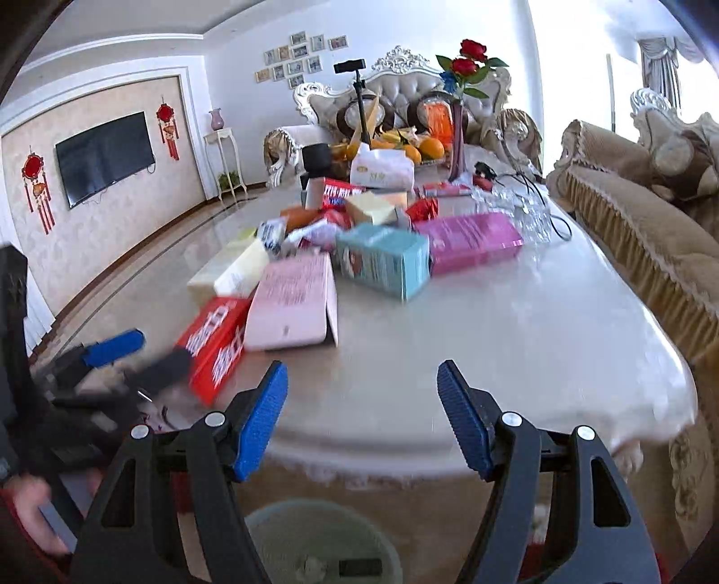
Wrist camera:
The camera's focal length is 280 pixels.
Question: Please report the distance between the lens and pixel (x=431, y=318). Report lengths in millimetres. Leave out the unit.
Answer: 231

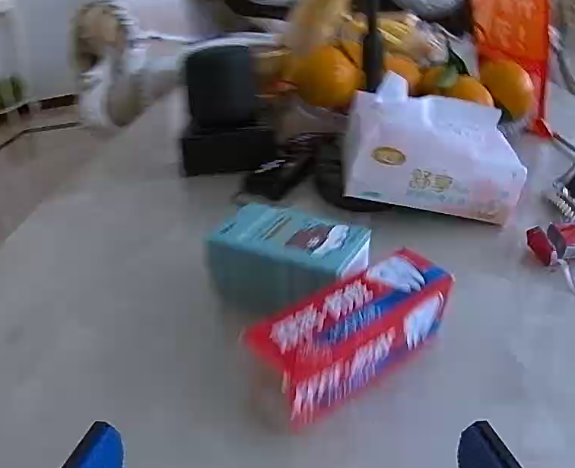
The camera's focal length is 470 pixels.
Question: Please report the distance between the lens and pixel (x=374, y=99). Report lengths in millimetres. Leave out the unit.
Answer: 332

